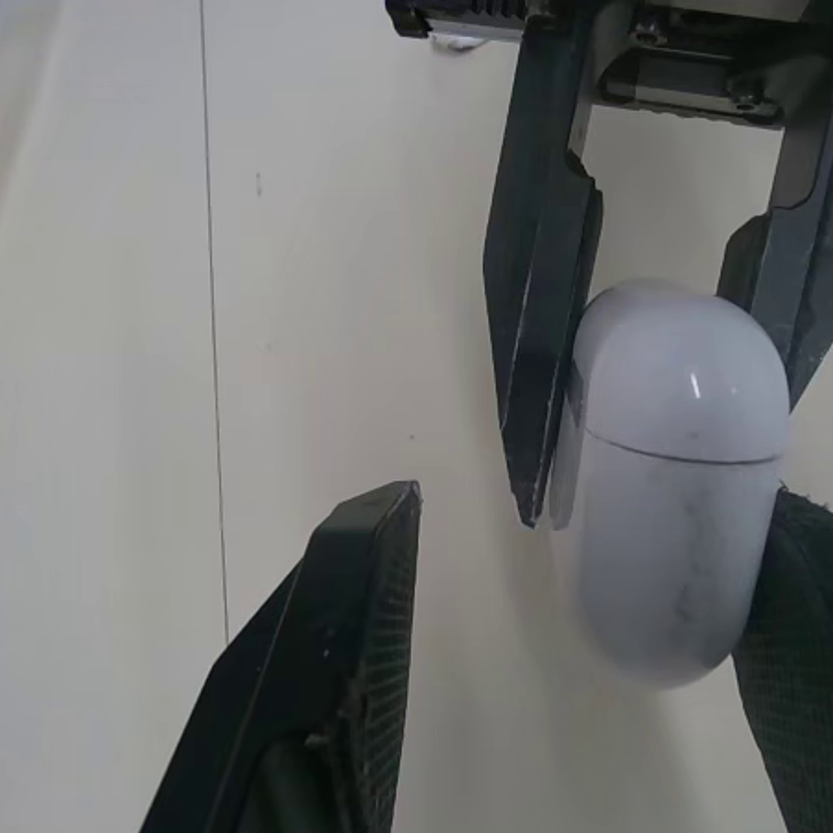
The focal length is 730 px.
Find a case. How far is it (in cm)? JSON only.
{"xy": [673, 478], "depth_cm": 7.3}
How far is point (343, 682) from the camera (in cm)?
6.2
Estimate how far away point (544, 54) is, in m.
0.106
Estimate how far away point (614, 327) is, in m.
0.084
